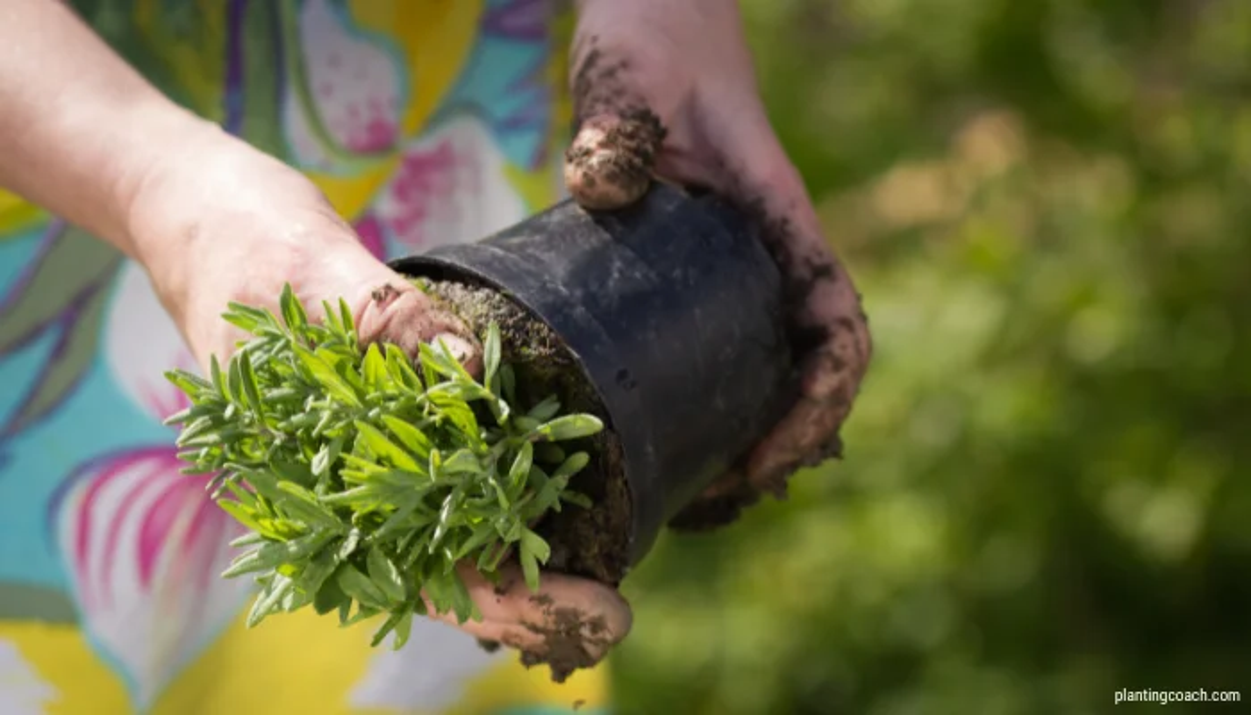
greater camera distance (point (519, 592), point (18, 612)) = Point (18, 612).
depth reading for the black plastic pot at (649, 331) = 58 cm.
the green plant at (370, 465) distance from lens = 52 cm.
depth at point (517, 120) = 79 cm.
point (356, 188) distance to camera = 76 cm.
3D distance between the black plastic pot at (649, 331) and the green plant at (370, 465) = 10 cm.
